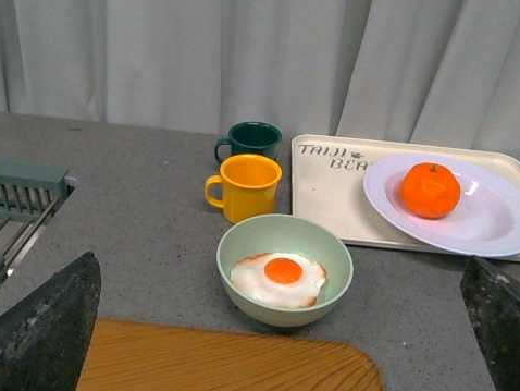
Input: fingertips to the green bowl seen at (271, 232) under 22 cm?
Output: No
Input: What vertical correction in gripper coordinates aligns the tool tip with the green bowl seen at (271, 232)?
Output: Down by 21.7 cm
